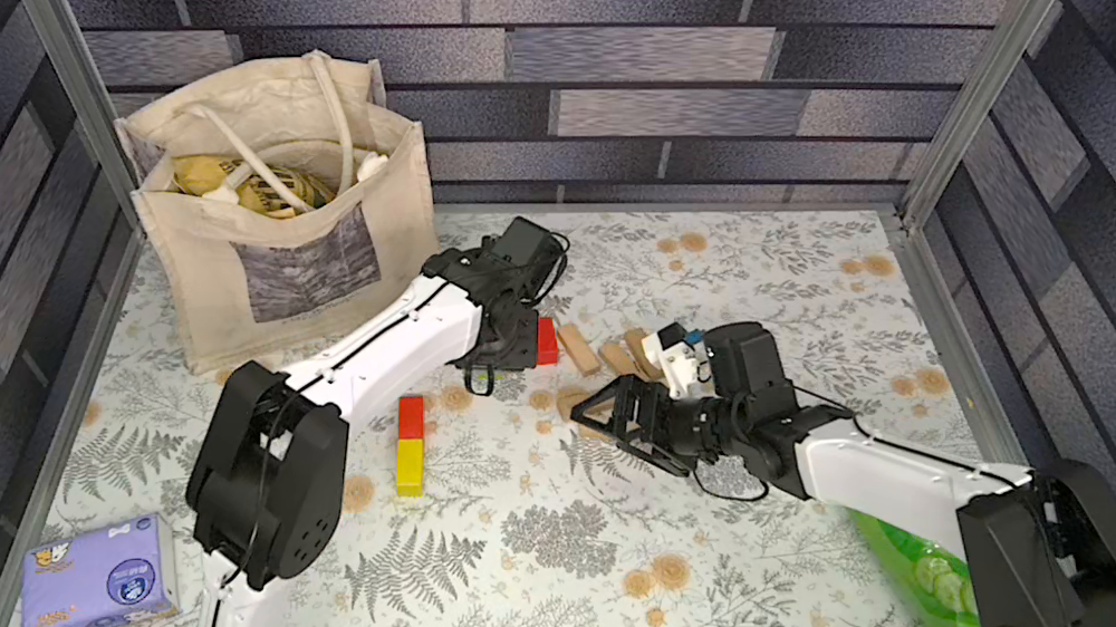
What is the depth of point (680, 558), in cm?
90.0
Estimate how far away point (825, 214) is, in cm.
123.5
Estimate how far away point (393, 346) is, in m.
0.60
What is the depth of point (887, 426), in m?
1.00
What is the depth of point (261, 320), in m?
1.00
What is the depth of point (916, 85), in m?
1.11
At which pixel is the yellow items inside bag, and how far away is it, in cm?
(191, 175), 92.3 cm
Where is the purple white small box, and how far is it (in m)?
(121, 574), 0.826 m
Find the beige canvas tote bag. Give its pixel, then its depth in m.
(277, 191), 0.910 m
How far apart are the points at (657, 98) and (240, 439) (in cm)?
80.1
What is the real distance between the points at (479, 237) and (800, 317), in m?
0.47
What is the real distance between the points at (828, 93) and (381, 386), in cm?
84.7
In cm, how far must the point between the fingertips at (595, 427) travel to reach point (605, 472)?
9.3
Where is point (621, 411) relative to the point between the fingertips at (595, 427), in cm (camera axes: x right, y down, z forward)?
1.3, -3.4, -9.6
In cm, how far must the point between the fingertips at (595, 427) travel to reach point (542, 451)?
11.2
